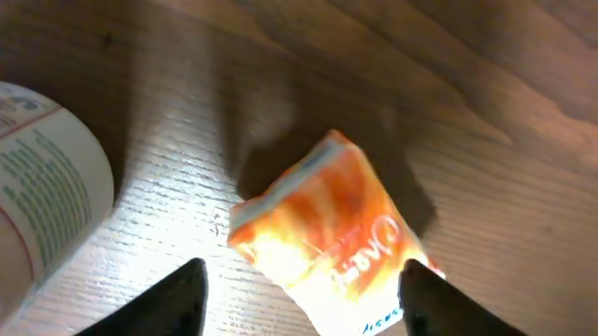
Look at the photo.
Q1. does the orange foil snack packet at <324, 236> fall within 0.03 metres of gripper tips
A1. yes

